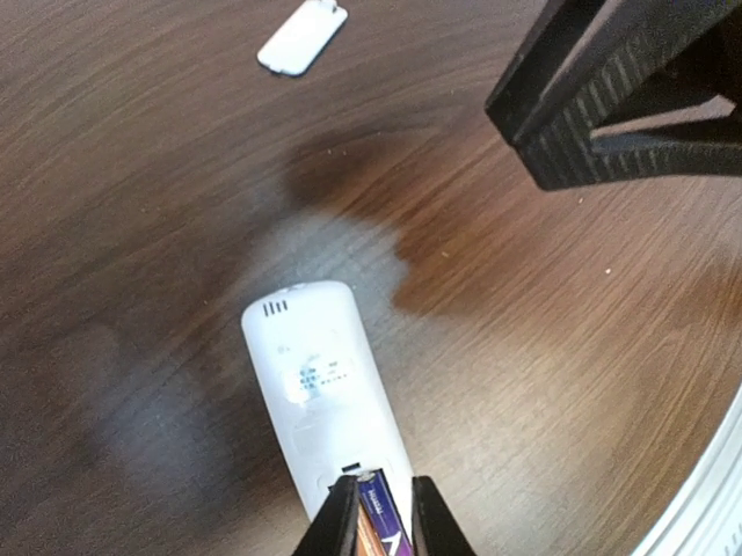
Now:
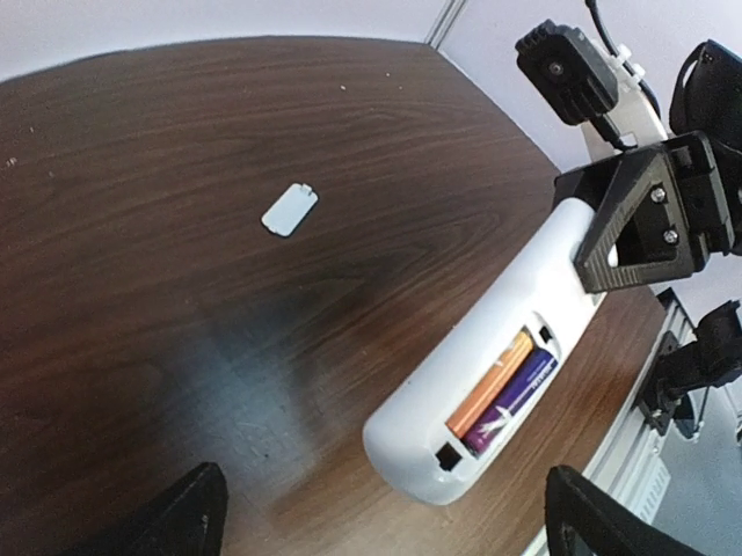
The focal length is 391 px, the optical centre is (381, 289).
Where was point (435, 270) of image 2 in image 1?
hidden
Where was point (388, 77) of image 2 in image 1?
out of view
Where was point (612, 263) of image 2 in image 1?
moved
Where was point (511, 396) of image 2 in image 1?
moved
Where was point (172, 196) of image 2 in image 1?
[122, 58]
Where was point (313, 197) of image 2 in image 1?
[340, 14]
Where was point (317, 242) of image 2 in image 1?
[352, 77]
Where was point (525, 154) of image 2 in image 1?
out of view
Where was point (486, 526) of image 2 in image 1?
[611, 509]
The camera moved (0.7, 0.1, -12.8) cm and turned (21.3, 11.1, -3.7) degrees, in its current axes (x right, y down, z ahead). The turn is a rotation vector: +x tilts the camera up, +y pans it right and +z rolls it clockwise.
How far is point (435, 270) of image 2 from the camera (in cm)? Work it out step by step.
In image 1: hidden, so can't triangulate
Estimated depth ≈ 37.1 cm
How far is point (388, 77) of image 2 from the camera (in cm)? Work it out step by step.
In image 1: out of view, so can't triangulate
Estimated depth ≈ 55.2 cm
